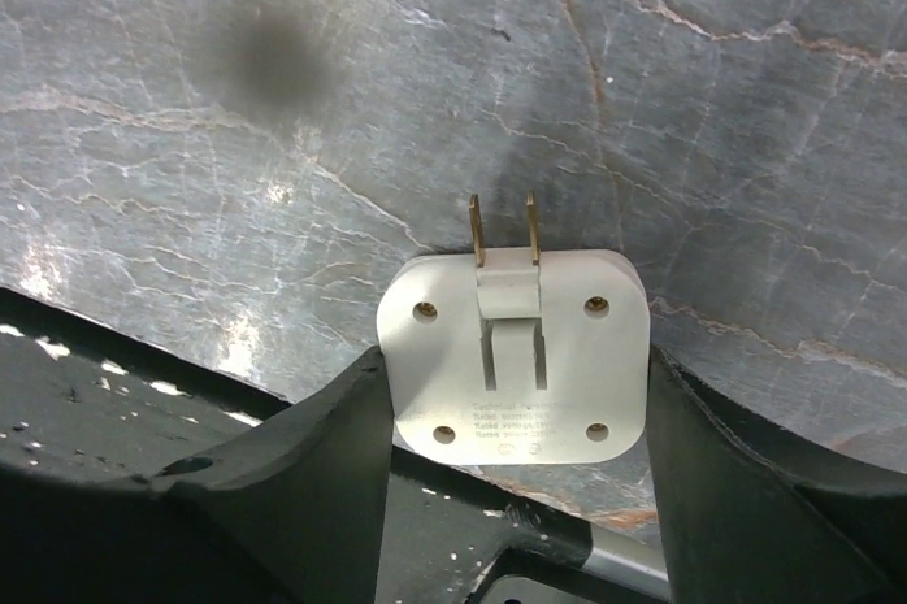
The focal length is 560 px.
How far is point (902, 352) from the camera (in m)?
0.15
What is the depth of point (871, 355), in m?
0.15
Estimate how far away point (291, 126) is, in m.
0.13
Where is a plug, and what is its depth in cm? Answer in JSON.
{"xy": [515, 359], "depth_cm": 13.5}
